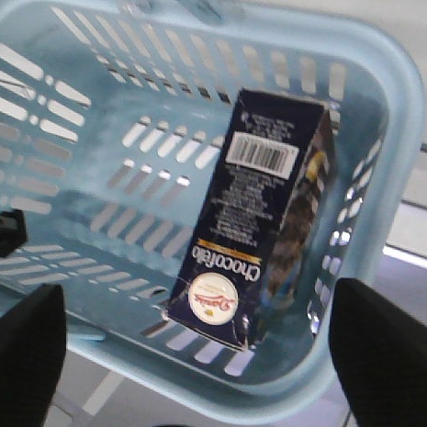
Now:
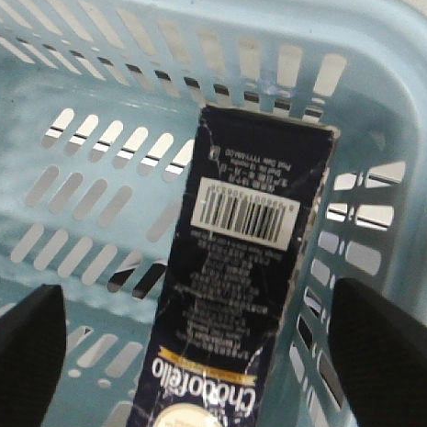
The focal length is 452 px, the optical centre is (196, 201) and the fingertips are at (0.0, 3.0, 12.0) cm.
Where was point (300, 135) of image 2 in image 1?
[303, 107]
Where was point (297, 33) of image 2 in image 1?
[309, 47]
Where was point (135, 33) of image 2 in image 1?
[201, 54]
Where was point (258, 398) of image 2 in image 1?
[262, 273]
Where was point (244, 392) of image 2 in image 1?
[252, 268]
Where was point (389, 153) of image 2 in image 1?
[374, 139]
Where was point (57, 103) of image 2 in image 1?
[138, 112]
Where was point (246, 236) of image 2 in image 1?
[261, 168]
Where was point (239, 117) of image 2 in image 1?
[263, 96]
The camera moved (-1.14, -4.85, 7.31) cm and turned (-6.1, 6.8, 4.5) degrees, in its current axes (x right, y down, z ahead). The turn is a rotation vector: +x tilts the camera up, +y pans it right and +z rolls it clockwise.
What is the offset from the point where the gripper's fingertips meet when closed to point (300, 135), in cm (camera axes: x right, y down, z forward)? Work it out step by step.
Same point in image 1: (303, 107)
Lens distortion: small
Corrected for the turn = (303, 107) rotated by (6.1, -6.8, -4.5) degrees = (240, 52)
Parallax in y = 52 - 135 = -83 px
Pixels from centre = 52 - 201 = -149 px
Depth = (focal length · move down - pixels from centre · move ahead) / parallax = (452 · (-4.85) - (-149) · 7.31) / (-83) = (-2192.2 - (-1089.19)) / (-83) = -1103.01 / (-83) = 13.3 cm
Right of the camera = (x - centre x) · depth / focal length = (300 - 196) · 13.3 / 452 = 3.1 cm
Down from the camera = (y - centre y) · depth / focal length = (135 - 201) · 13.3 / 452 = -1.9 cm
Offset = (right, down, depth) - fingertips = (3.1, -1.9, 13.3) - (0.0, 3.0, 12.0) = (3.1, -4.9, 1.3) cm
Between the fingers? no
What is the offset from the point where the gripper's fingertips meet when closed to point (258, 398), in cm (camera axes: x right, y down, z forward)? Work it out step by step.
Same point in image 1: (262, 273)
Lens distortion: small
Corrected for the turn = (262, 273) rotated by (6.1, -6.8, -4.5) degrees = (211, 221)
Parallax in y = 221 - 398 = -177 px
Pixels from centre = 221 - 201 = 20 px
Depth = (focal length · move down - pixels from centre · move ahead) / parallax = (452 · (-4.85) - 20 · 7.31) / (-177) = (-2192.2 - 146.2) / (-177) = -2338.4 / (-177) = 13.2 cm
Right of the camera = (x - centre x) · depth / focal length = (258 - 196) · 13.2 / 452 = 1.8 cm
Down from the camera = (y - centre y) · depth / focal length = (398 - 201) · 13.2 / 452 = 5.8 cm
Offset = (right, down, depth) - fingertips = (1.8, 5.8, 13.2) - (0.0, 3.0, 12.0) = (1.8, 2.8, 1.2) cm
Between the fingers? no
